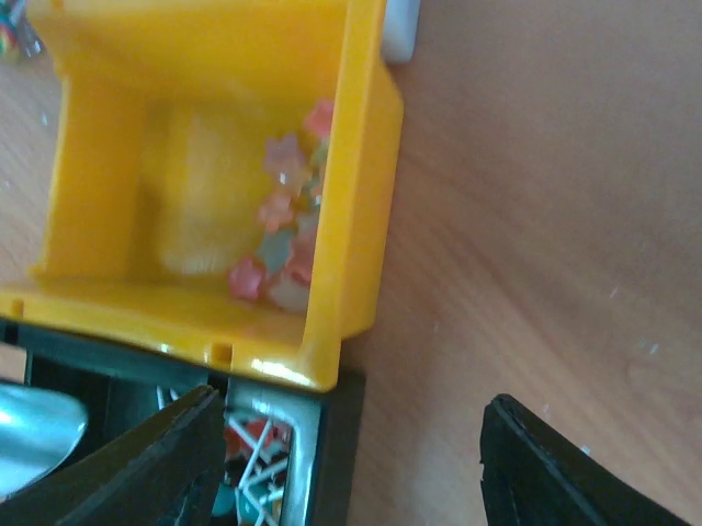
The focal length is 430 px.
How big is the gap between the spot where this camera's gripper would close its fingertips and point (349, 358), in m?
0.101

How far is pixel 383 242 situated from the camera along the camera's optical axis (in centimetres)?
18.7

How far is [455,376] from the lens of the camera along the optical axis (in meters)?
0.180

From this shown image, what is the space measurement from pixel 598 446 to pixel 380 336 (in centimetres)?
9.4

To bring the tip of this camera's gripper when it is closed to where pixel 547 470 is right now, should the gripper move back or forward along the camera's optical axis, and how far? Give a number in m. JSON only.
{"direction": "back", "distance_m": 0.030}

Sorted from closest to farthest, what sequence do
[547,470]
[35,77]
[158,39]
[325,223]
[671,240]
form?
[547,470], [325,223], [671,240], [158,39], [35,77]

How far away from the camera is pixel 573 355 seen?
6.57 inches

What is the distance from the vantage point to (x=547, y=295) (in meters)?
0.171

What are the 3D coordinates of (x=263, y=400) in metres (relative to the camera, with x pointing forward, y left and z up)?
(0.135, 0.028, -0.044)

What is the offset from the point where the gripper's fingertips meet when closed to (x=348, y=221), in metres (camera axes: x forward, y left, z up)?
(0.029, 0.002, 0.045)

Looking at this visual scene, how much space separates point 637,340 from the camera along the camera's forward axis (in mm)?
160

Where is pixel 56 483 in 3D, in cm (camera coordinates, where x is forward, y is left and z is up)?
(5.5, 3.8, -2.8)

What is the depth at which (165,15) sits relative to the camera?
16.1 cm

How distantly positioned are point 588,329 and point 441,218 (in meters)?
0.072

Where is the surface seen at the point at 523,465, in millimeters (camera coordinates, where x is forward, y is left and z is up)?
(74, -30, -36)

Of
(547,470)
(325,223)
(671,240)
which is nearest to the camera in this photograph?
(547,470)

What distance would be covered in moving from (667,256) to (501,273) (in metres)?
0.059

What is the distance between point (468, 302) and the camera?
0.589ft

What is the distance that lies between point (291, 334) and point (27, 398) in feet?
0.425

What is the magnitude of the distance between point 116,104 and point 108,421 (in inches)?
6.41

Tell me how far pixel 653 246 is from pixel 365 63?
12.6cm

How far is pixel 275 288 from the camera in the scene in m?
0.201

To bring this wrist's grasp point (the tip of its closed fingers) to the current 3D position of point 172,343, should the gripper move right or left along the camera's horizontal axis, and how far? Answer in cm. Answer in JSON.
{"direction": "left", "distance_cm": 5.7}

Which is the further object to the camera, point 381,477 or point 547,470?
point 381,477

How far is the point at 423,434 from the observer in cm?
18.3

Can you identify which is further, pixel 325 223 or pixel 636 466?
pixel 636 466

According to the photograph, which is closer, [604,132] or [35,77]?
[604,132]
